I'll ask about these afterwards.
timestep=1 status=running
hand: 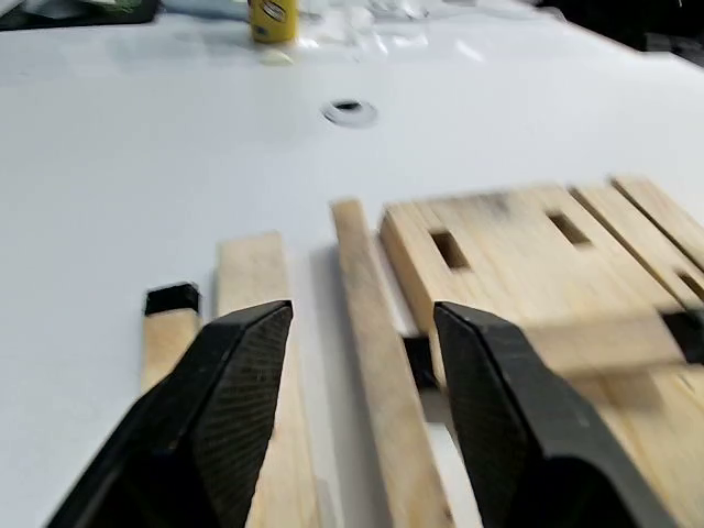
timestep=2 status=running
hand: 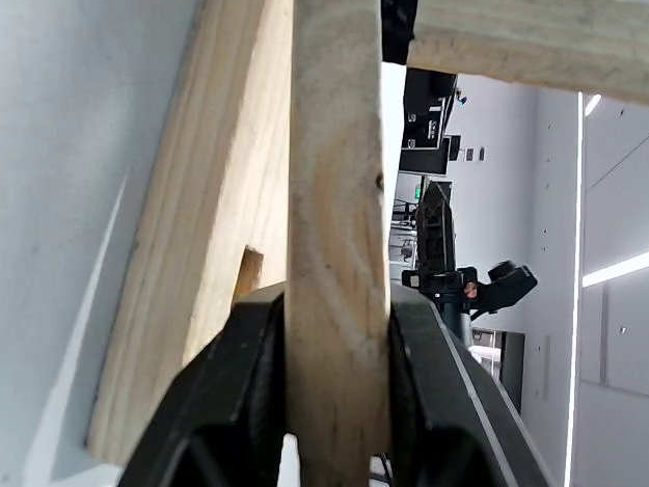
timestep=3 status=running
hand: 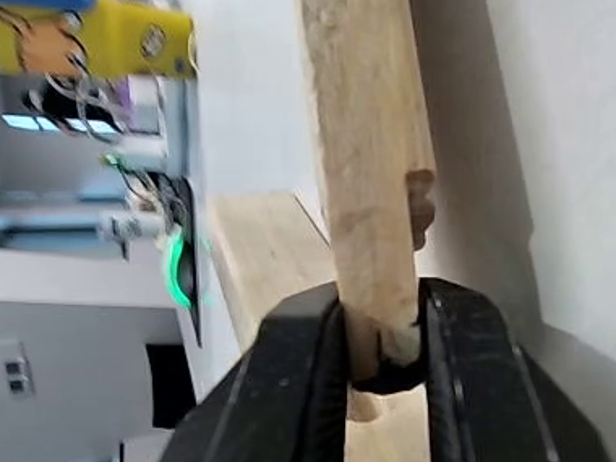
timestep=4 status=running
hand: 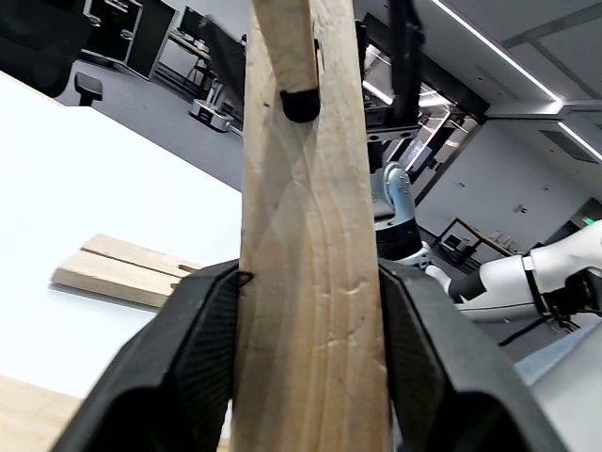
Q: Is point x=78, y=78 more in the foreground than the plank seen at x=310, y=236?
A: no
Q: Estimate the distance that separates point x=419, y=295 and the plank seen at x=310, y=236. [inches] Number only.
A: 1.4
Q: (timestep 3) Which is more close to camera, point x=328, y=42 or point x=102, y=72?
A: point x=328, y=42
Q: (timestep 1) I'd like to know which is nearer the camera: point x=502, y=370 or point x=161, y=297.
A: point x=502, y=370
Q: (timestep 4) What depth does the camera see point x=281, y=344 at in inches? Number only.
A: 3.2
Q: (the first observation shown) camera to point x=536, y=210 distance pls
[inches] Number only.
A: 9.2
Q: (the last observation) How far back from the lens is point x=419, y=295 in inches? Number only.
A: 2.6
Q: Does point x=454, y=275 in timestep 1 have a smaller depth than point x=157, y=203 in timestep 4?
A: yes
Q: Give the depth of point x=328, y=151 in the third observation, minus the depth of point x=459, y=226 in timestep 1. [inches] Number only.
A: -4.9
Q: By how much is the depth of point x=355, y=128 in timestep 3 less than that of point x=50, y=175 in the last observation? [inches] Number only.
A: 11.4
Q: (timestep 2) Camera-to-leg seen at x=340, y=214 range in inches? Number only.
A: 2.6
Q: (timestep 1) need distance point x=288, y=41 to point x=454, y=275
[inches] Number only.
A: 19.6
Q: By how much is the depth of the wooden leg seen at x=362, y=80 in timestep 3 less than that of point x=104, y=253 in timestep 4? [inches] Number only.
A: 8.3
